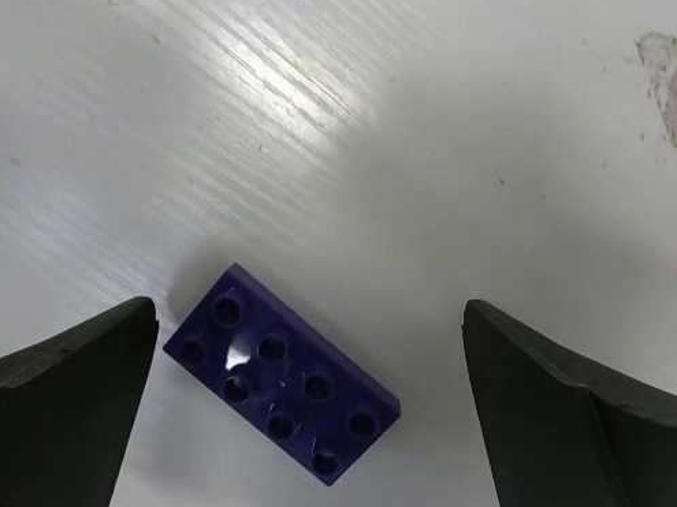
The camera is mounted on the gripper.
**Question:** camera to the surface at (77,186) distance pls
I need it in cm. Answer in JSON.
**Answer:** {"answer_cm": 15.2}

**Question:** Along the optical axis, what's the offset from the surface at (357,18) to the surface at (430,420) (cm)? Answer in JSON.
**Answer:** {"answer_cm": 2.1}

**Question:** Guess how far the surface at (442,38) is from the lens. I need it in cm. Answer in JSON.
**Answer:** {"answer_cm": 13.7}

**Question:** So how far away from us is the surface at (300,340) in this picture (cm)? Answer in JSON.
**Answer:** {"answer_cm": 14.6}

